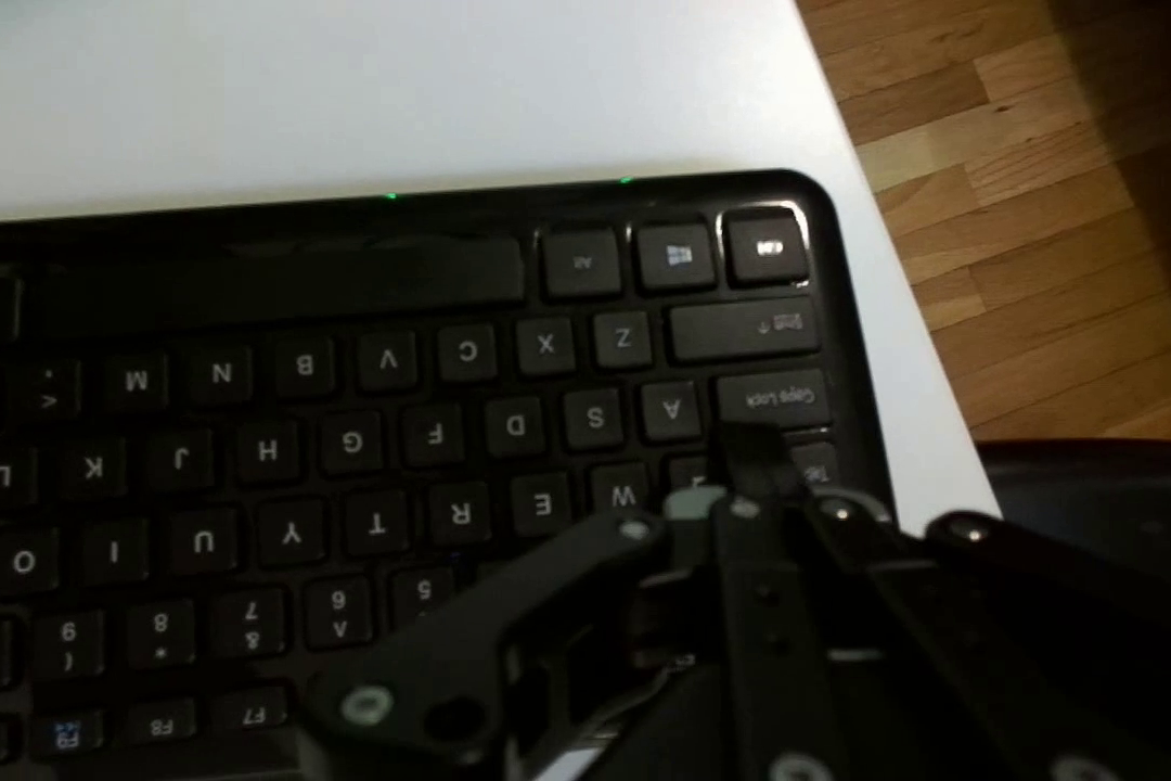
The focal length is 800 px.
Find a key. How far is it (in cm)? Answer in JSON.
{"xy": [340, 594], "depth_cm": 17.9}
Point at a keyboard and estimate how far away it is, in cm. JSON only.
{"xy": [264, 410], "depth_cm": 18.7}
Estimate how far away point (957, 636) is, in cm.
9.0
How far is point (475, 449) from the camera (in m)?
0.188
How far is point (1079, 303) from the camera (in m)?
1.022
